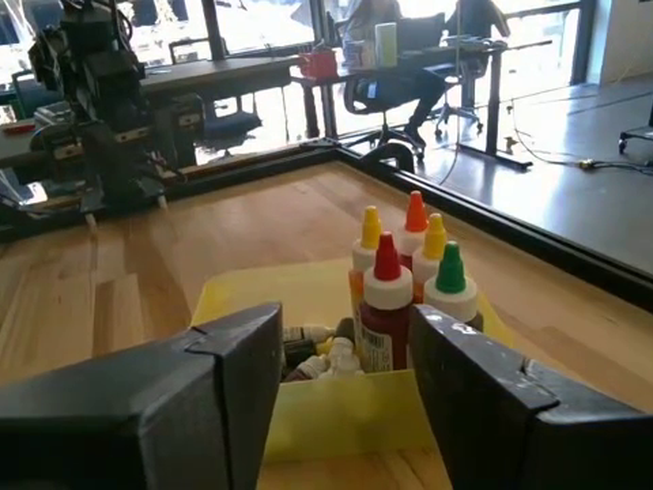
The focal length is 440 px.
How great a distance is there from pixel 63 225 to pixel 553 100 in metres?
4.896

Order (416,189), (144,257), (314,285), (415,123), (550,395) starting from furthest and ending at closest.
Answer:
(415,123) > (416,189) > (144,257) > (314,285) > (550,395)

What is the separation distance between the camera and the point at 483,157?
131.68 inches

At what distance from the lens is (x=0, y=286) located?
503 millimetres

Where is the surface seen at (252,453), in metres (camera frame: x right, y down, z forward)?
(-0.013, 0.037, 0.076)

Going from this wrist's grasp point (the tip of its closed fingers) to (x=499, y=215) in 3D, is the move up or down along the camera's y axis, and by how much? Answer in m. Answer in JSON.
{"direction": "up", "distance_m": 0.051}

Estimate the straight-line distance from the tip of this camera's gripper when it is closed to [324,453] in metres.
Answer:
0.180

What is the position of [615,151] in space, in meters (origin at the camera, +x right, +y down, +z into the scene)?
(1.958, -0.632, 3.040)

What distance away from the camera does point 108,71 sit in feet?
1.559

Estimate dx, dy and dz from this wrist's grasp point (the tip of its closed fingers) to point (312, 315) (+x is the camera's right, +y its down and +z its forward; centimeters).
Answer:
(-1.8, 3.5, 23.3)

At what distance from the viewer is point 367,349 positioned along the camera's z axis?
0.263m

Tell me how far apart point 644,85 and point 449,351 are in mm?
5734

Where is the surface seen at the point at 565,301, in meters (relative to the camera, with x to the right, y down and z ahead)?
(0.198, 0.047, 0.371)

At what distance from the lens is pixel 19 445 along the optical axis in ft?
0.113

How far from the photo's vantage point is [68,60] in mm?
517

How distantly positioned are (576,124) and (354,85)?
200.1cm

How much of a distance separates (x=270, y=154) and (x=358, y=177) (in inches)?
7.75

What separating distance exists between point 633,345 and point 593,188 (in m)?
2.681

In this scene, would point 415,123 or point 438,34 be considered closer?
point 438,34

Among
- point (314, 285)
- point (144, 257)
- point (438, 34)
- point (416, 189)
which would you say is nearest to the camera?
point (314, 285)

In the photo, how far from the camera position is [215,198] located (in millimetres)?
693

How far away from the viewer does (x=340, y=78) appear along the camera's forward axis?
249.6 cm

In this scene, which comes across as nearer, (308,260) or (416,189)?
(308,260)

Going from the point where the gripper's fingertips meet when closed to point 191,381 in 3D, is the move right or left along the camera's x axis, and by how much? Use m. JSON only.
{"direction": "left", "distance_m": 0.023}

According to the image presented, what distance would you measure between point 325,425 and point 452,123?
371.5cm

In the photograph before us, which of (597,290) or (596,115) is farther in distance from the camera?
(596,115)

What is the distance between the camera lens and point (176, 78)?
3.318 feet
